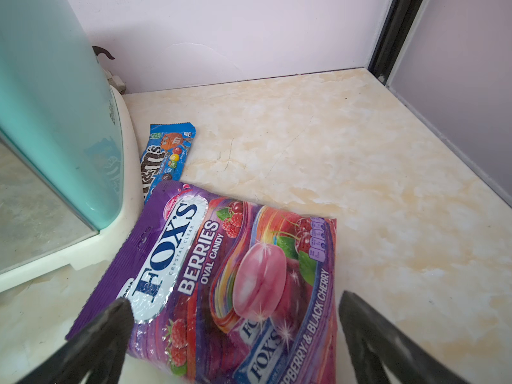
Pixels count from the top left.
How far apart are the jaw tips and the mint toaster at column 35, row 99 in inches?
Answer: 5.4 inches
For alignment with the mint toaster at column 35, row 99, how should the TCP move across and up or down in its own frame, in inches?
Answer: left by 4.1 inches, up by 2.9 inches
